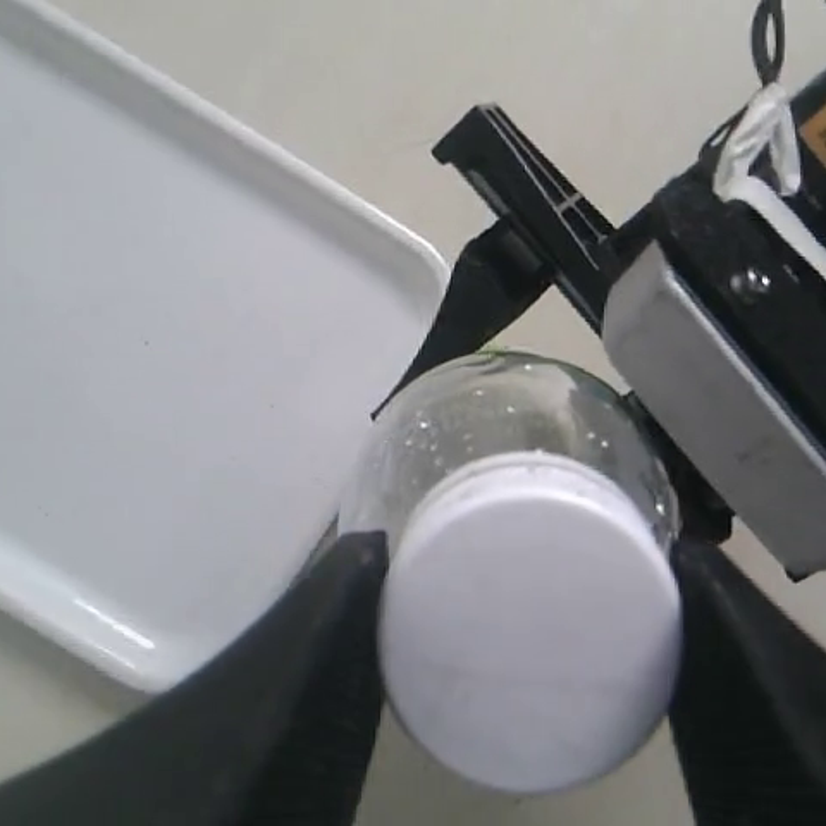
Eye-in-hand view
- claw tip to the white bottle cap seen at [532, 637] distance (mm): 21
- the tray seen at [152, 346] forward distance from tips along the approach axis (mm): 209
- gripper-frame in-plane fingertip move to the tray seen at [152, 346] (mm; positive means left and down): (+145, +33)
